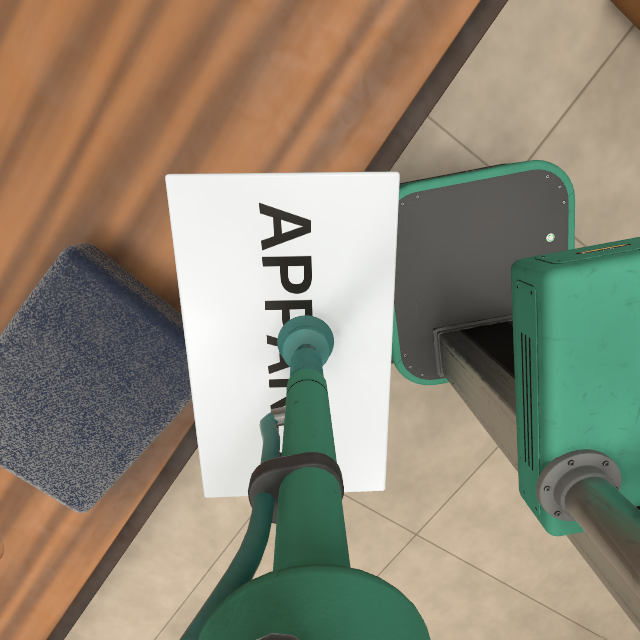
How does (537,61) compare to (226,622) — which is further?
(537,61)

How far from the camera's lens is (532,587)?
1704 millimetres

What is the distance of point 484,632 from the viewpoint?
1775 mm

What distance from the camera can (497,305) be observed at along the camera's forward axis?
41.18 inches

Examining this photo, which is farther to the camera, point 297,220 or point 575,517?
point 575,517

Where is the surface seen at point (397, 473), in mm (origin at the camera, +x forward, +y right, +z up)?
(1507, 292, -578)

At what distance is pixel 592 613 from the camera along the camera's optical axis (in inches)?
69.37

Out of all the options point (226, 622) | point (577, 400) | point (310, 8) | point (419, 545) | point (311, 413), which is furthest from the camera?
point (419, 545)

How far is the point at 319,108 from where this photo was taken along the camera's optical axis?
1.342ft

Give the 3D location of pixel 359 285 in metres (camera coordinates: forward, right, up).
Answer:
(0.222, 0.022, 0.019)

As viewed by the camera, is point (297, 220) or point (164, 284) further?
point (164, 284)

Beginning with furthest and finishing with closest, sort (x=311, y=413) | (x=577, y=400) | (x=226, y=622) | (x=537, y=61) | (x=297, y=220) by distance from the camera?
1. (x=537, y=61)
2. (x=577, y=400)
3. (x=297, y=220)
4. (x=311, y=413)
5. (x=226, y=622)

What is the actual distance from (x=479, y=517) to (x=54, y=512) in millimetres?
1526

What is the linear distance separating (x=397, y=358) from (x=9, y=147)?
2.954 feet

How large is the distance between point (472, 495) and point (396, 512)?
0.301 meters

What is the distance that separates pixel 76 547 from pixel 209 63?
2.113ft

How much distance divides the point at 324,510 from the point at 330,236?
147mm

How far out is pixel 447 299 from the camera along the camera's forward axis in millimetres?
1037

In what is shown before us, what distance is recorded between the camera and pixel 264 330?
0.228m

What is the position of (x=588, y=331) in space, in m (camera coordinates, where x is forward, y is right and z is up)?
(0.386, 0.259, -0.011)

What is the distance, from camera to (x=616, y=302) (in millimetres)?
378

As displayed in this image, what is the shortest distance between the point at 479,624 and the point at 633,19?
2.260 metres

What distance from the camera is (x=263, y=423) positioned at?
151mm
